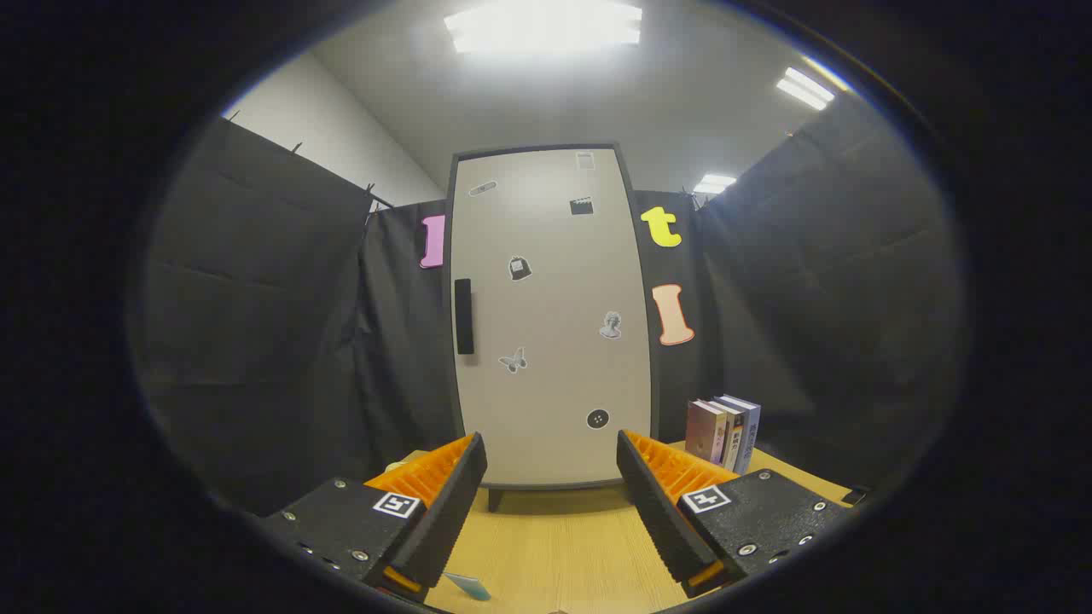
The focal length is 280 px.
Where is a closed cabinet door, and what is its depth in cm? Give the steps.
Position in the image: (549, 325)
Opposite edges: (453, 325), (648, 310)
Apparent size = √((648 − 453)² + (325 − 310)²) = 196 px
Physical size ≈ 33.1 cm
Depth = focal length × physical size ÷ apparent size = 280 × 33.1 ÷ 196 = 47.3 cm
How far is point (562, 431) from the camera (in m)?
0.457
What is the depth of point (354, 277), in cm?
120.8
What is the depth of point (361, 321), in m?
1.169
